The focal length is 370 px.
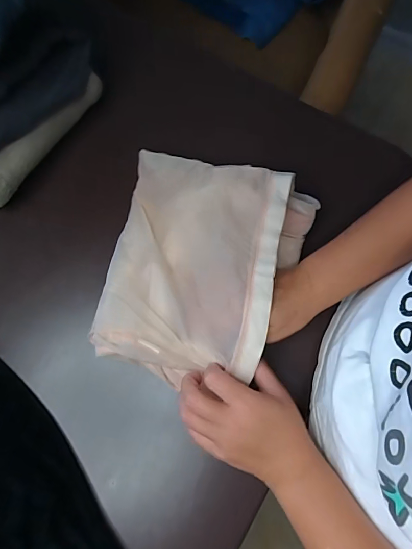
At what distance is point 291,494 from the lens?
0.304 meters

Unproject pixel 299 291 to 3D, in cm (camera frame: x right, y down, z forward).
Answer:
(8.9, 1.6, 35.5)

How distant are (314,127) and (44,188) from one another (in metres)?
0.355

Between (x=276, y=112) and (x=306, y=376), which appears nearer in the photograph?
(x=306, y=376)

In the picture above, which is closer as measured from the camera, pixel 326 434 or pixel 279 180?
pixel 326 434

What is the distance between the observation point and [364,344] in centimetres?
31.4

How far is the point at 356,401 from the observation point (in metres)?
0.299

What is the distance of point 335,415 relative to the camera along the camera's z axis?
313 mm

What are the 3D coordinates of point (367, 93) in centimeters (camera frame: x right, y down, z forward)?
(54.9, -61.8, 125.2)

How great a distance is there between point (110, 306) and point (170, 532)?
0.775ft

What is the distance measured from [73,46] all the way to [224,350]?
37.0cm

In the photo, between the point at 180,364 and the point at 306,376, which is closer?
the point at 180,364

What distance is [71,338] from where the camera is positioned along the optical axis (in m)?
0.442

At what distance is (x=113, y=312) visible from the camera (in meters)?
0.375

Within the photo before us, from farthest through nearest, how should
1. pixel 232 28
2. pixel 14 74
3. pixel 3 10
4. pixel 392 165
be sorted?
pixel 232 28 → pixel 392 165 → pixel 14 74 → pixel 3 10

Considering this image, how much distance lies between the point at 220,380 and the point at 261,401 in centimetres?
3.9

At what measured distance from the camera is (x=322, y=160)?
454 mm

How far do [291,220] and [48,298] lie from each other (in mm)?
303

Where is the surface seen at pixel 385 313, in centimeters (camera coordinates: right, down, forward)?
(13.0, 2.8, 27.1)

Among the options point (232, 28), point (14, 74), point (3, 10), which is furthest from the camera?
point (232, 28)

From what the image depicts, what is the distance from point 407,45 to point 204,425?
1.432 meters

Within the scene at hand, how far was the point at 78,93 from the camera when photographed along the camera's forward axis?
1.386 feet

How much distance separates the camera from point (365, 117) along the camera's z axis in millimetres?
1278
